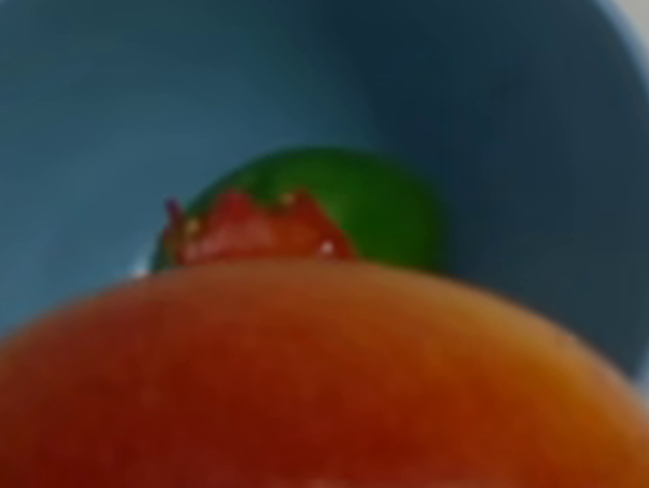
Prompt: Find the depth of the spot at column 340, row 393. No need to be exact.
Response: ~0.09 m

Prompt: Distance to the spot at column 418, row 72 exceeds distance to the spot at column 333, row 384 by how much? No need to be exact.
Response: ~0.30 m

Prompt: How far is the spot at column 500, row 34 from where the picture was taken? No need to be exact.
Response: ~0.37 m

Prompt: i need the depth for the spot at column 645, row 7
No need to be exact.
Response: ~0.45 m

